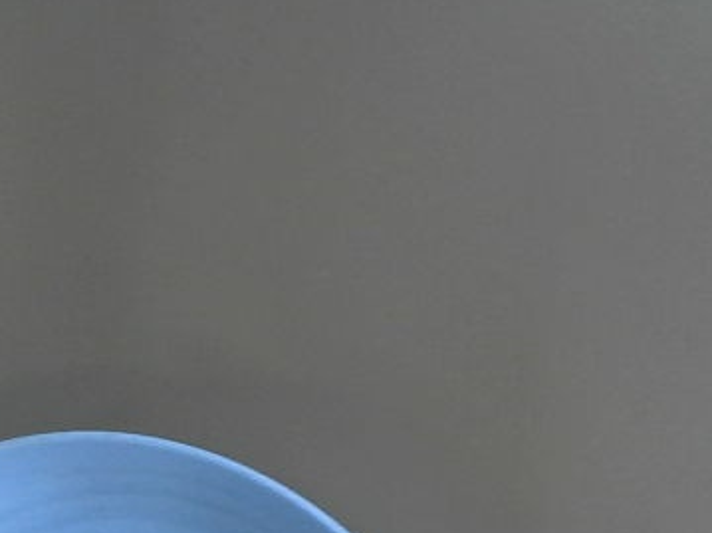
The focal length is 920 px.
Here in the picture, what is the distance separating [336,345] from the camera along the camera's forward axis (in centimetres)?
27.7

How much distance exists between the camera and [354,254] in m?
0.28

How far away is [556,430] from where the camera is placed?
0.27m

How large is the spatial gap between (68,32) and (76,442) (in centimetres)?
13.0

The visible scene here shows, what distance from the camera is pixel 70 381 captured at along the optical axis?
0.29m

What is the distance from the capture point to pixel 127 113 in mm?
292

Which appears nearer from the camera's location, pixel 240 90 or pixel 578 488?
pixel 578 488

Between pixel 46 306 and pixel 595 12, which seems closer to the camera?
pixel 595 12

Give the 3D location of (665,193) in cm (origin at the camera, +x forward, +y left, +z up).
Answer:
(26.3, -8.9, 2.1)

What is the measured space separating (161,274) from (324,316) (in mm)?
53

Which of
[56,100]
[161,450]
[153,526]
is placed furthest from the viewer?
[56,100]

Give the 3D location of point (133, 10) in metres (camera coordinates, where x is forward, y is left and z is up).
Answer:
(0.294, 0.070, 0.080)

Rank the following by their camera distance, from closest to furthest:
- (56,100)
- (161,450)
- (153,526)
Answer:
(161,450), (153,526), (56,100)

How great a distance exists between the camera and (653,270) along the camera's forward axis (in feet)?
0.86

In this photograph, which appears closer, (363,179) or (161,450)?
(161,450)

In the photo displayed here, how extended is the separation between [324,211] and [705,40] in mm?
121

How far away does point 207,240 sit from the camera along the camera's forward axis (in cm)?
28.6

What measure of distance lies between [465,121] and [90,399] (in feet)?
0.47

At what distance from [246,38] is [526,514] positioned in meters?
0.17

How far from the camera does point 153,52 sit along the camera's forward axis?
0.957 ft

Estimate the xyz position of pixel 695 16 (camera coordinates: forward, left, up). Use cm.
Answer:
(26.4, -9.8, 7.2)

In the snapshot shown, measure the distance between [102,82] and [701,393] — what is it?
0.673ft

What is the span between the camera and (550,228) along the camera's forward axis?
0.27 m
